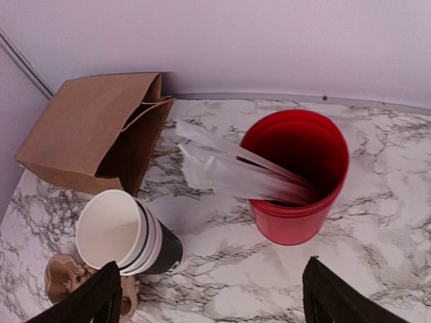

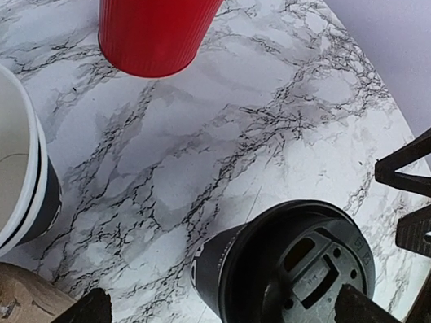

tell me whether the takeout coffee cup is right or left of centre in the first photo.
left

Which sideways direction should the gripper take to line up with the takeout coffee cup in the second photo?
left

